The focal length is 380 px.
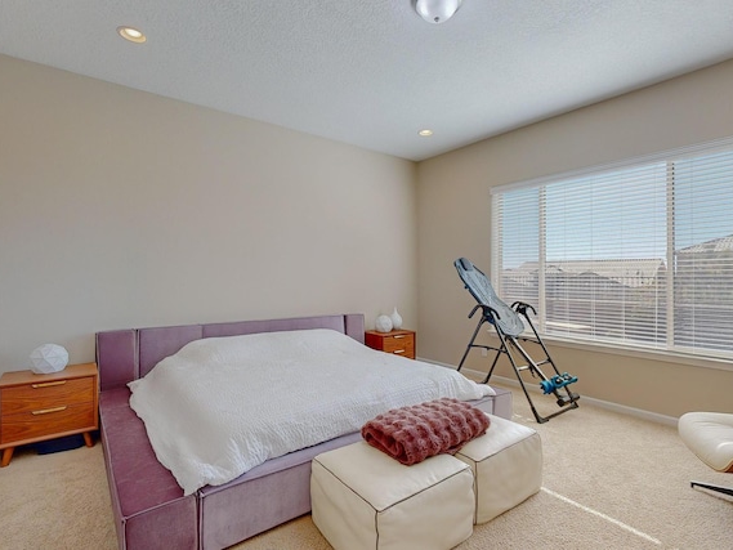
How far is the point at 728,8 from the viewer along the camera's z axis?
2.24m

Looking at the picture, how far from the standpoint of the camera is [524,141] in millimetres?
3981

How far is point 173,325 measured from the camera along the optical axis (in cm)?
318

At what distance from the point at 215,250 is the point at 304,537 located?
2.50m

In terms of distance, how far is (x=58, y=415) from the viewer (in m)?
2.35

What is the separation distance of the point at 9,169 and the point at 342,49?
246 cm

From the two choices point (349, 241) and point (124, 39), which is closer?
point (124, 39)

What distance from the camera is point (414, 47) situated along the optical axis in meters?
2.55

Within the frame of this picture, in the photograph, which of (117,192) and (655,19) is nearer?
(655,19)

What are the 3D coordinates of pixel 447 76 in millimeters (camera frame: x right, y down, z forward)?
(619, -1529, 2930)

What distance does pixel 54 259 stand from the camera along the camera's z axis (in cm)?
269

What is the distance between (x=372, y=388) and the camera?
2.33 meters

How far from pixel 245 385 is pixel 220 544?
2.83 ft

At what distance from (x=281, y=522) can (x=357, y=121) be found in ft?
11.1

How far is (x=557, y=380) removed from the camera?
322 centimetres

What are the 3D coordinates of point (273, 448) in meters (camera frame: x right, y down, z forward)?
(-0.44, 0.83, 1.78)

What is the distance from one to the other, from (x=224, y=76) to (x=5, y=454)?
2.91 meters

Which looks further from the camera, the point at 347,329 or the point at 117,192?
the point at 347,329

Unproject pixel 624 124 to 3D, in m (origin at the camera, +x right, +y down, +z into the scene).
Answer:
(2.18, -1.28, 3.29)

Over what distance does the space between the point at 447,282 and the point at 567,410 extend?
1.94 m

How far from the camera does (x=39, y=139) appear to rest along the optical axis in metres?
2.65

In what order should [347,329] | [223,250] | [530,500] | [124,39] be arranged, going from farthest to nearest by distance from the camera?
[347,329], [223,250], [124,39], [530,500]

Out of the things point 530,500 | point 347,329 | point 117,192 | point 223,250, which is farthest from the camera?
point 347,329
